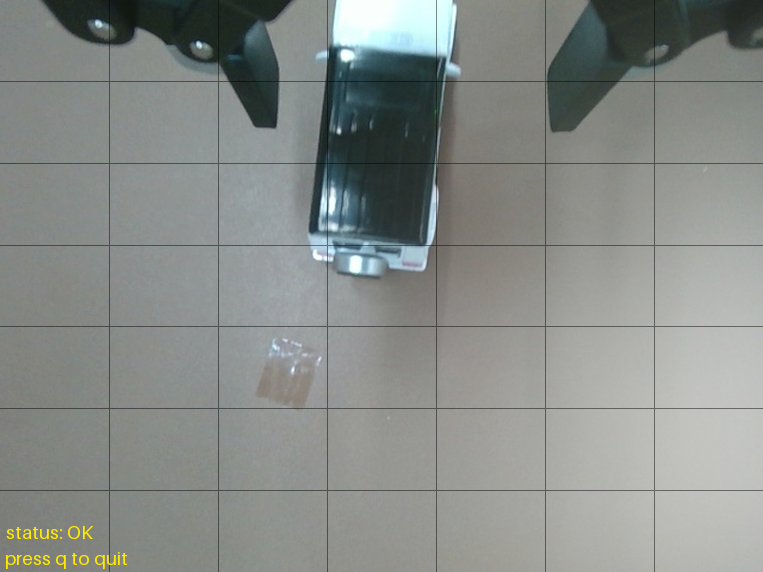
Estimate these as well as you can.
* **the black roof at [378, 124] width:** 4cm
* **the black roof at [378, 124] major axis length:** 7cm
